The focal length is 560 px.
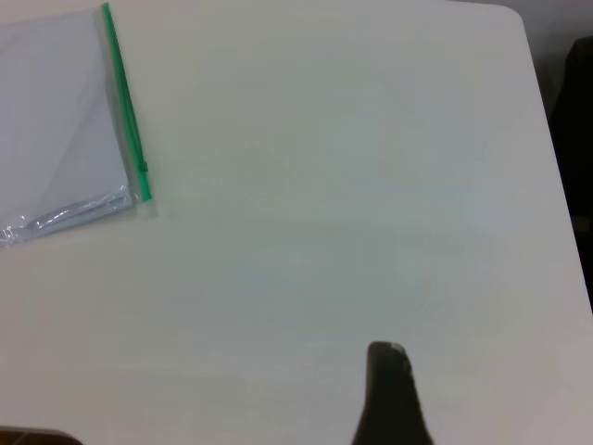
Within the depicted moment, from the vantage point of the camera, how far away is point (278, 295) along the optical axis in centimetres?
50.4

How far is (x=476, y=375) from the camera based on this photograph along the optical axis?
18.59 inches

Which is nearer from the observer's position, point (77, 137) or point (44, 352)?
point (44, 352)

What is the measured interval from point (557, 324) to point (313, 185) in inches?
10.05

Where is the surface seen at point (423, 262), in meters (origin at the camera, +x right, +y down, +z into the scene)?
(0.123, 0.033, 0.525)

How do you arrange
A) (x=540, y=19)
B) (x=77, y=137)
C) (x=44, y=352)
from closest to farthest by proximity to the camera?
1. (x=44, y=352)
2. (x=77, y=137)
3. (x=540, y=19)

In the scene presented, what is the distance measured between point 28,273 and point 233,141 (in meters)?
0.233

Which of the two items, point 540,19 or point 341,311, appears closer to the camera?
point 341,311

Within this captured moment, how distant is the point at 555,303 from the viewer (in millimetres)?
508

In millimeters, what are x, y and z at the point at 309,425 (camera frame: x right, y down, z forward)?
(14, 157, 447)

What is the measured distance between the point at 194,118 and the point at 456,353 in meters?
0.355

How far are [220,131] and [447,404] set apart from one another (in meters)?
0.347

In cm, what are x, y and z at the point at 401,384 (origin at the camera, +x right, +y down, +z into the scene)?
(2.1, 3.0, 10.8)

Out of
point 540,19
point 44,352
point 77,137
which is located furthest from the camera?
point 540,19

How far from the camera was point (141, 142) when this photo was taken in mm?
587

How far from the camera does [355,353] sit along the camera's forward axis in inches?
18.85

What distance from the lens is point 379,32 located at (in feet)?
2.252

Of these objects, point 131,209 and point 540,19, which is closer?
point 131,209

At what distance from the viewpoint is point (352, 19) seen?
69.7 centimetres

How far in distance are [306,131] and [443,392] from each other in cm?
29.7

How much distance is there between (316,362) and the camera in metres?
0.474

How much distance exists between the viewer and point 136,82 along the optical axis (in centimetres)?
63.0

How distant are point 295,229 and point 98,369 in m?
0.212
